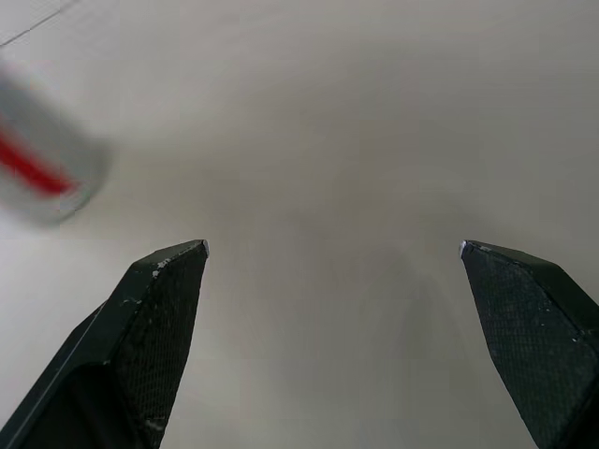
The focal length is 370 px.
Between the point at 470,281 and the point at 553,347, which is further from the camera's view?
the point at 470,281

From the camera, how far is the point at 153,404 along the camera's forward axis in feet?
0.217

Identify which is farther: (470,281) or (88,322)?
(470,281)

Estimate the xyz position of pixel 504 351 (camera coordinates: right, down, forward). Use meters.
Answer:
(0.045, 0.028, 0.081)

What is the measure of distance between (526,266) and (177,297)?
0.071 metres

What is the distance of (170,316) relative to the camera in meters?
0.074

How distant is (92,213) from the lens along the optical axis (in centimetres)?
16.3

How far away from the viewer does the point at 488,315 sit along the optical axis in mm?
89

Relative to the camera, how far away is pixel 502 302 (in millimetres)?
81

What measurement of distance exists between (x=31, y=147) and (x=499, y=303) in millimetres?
179

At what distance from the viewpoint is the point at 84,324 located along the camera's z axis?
0.066 m

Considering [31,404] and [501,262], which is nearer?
[31,404]

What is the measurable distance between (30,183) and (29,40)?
0.152 meters

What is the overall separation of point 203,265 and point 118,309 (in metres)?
0.037

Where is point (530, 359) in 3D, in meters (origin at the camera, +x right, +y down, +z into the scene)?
(0.046, 0.026, 0.072)

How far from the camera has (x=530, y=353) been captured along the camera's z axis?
0.072 m

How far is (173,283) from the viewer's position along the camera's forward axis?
76mm

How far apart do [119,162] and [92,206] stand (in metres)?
0.024

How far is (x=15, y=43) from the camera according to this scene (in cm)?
24.8

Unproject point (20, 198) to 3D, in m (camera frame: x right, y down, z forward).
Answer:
(-0.126, -0.012, 0.164)
